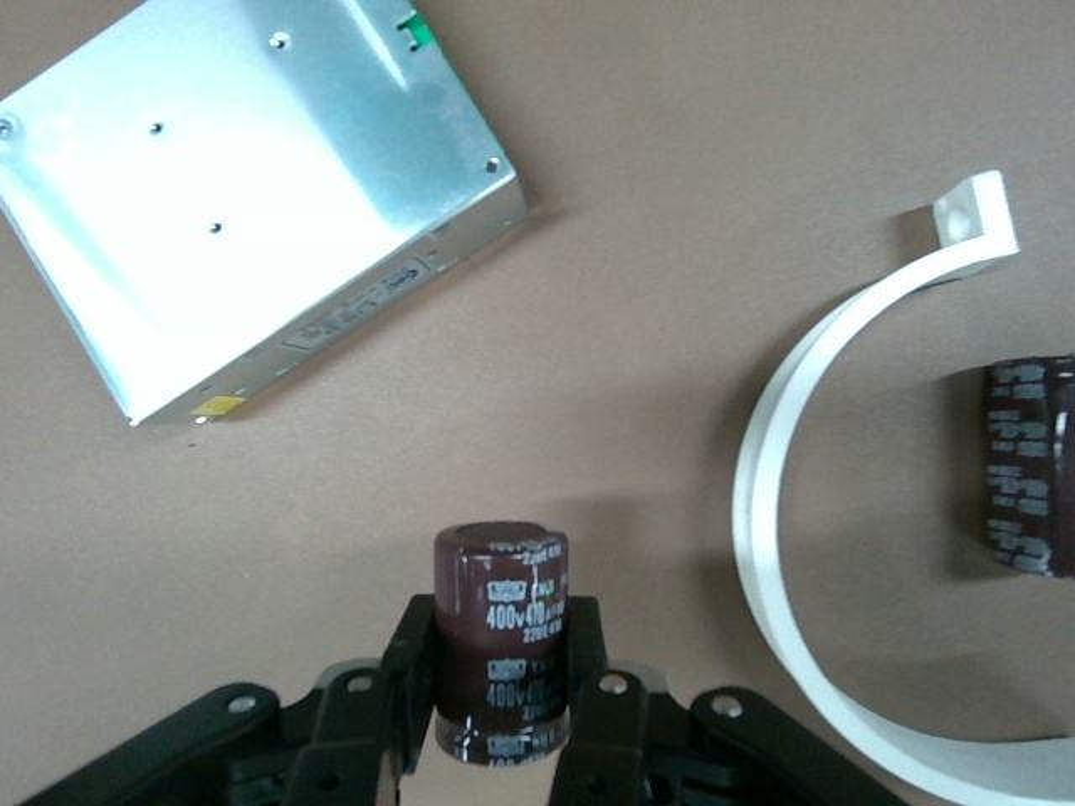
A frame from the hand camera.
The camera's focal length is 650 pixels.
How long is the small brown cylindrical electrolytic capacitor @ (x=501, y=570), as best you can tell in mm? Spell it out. Forty-nine millimetres.
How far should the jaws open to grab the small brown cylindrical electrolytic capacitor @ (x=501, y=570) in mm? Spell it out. Twenty-six millimetres.
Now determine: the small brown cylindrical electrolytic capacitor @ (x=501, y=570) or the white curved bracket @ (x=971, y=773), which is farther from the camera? The white curved bracket.
